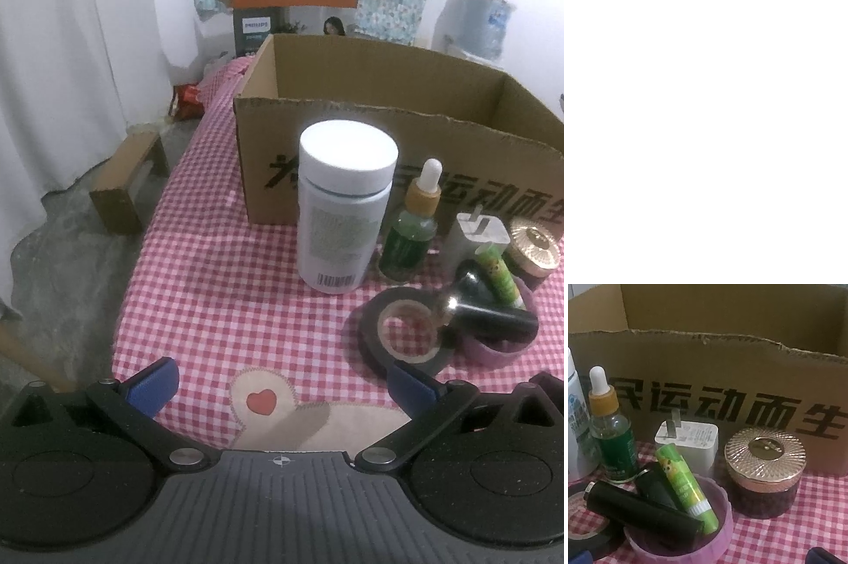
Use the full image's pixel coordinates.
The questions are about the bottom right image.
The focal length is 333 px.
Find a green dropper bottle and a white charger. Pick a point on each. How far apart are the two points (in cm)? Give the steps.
Green dropper bottle: at (612, 435), depth ≈ 22.9 cm
White charger: at (687, 442), depth ≈ 22.6 cm
Gap in the image plane ≈ 5.4 cm
Depth gap = 22.9 − 22.6 = 0.3 cm
Total distance = √(gap in the image plane² + depth gap²) = √(5.4² + 0.3²) = 5.4 cm
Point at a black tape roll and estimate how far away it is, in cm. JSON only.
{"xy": [578, 520], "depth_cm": 23.7}
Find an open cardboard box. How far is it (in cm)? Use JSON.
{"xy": [739, 382], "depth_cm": 22.4}
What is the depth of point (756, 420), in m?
0.244
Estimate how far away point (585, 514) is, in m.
0.240
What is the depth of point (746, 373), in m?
0.217
